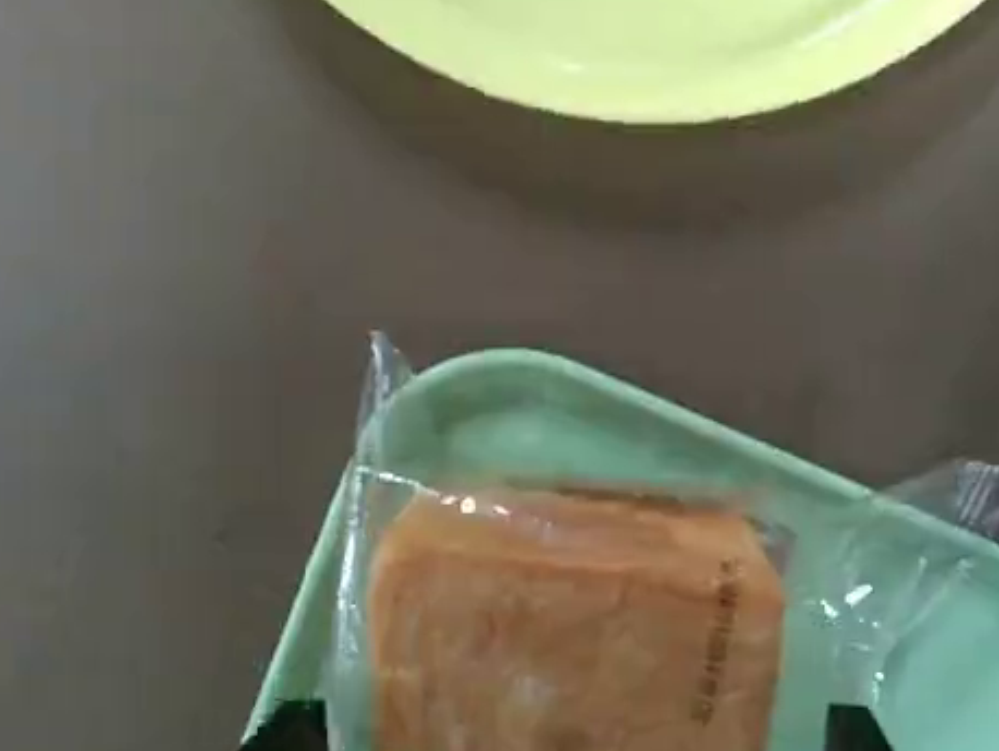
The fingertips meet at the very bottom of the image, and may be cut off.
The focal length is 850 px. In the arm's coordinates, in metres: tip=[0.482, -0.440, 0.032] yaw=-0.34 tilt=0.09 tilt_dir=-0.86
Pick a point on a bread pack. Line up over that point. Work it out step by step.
Bread pack: at (559, 704)
Going straight down, the gripper lands at: (582, 716)
Gap right in the image ≈ -0.004 m
Gap up in the image ≈ 0.008 m
Image right, in the arm's axes = (cos(yaw), sin(yaw)) = (cos(-0.34), sin(-0.34)) = (0.943, -0.333)
Image up, in the arm's axes = (-sin(yaw), cos(yaw)) = (0.333, 0.943)
Move = gap right × image right + gap up × image up = -0.004 × (0.943, -0.333) + 0.008 × (0.333, 0.943) = (-0.001, 0.009) m
Goal = tip + move = (0.482, -0.440) + (-0.001, 0.009) = (0.481, -0.431) m
Length of the move = √((-0.001)² + 0.009²) = 0.009 m
Already lined up (within 0.02 m)? 0.009 < 0.02, so yes
